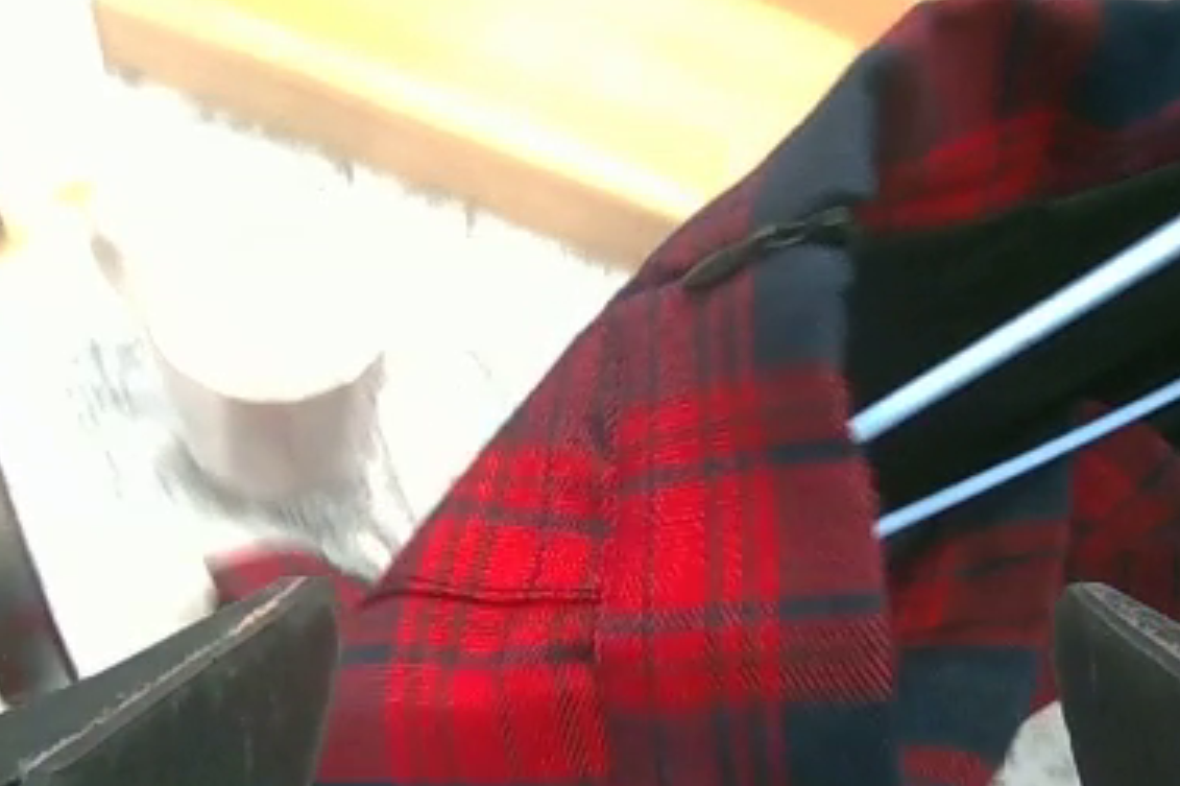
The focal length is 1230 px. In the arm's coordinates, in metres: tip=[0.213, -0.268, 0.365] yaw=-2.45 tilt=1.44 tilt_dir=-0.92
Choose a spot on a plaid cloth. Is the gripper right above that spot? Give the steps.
Plaid cloth: pixel (671, 734)
Spot straight below the gripper: (682, 626)
Error right in the image ≈ 0.002 m
Error up in the image ≈ -0.010 m
Image right, in the arm's axes = (cos(yaw), sin(yaw)) = (cos(-2.45), sin(-2.45)) = (-0.770, -0.638)
Image up, in the arm's axes = (-sin(yaw), cos(yaw)) = (0.638, -0.770)
Move = error right · image right + error up · image up = 0.002 · (-0.770, -0.638) + (-0.010) · (0.638, -0.770) = (-0.008, 0.006) m
Goal = tip + move = (0.213, -0.268) + (-0.008, 0.006) = (0.205, -0.262) m
Length of the move = √((-0.008)² + 0.006²) = 0.010 m
Lined up (within 0.02 m)? 0.010 < 0.02, so yes
